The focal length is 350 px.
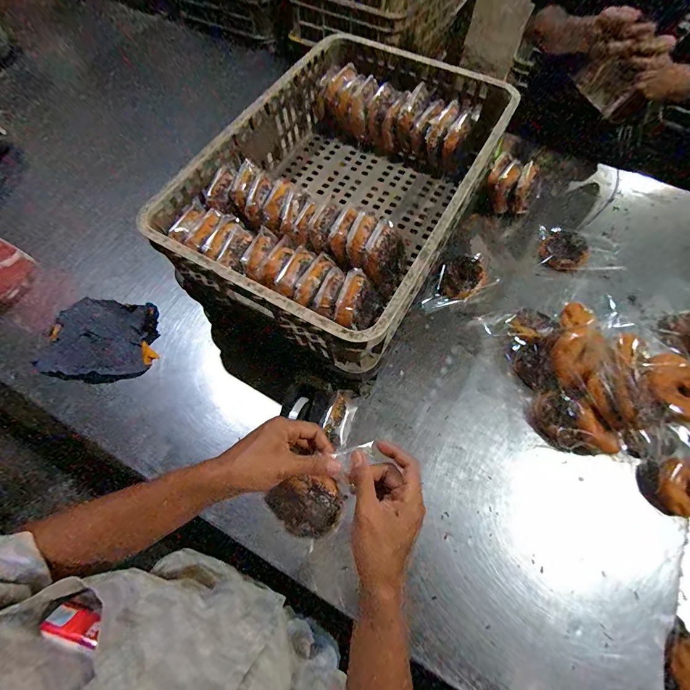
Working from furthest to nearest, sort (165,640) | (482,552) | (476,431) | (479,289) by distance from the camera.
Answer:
(479,289) > (476,431) > (482,552) > (165,640)

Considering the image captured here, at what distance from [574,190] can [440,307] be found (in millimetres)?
509

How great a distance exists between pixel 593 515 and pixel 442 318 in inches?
17.29

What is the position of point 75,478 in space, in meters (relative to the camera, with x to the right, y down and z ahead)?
(-0.477, 0.237, 0.613)

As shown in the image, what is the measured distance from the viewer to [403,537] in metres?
0.35

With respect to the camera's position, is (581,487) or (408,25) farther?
(408,25)

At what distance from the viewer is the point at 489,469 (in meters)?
0.62

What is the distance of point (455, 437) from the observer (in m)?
0.65

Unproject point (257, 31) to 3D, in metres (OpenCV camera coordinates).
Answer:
(-0.320, -1.148, 1.269)

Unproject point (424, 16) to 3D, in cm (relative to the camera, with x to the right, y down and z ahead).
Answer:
(25.7, -106.5, 112.2)

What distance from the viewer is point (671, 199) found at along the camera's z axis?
2.896 feet

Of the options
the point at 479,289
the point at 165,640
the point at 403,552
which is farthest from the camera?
the point at 479,289

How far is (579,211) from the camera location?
85.7 centimetres

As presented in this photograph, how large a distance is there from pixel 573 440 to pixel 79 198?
3.886 feet

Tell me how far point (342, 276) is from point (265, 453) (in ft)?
0.94

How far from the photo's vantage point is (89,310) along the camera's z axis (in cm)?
73.2

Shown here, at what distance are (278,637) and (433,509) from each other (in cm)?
32.1

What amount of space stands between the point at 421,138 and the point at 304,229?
0.34 m

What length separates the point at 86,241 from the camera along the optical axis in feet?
2.71

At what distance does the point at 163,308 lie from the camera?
0.75 metres

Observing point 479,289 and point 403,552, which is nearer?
point 403,552

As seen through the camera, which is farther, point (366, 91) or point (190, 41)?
point (190, 41)

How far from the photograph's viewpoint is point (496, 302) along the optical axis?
2.524 ft
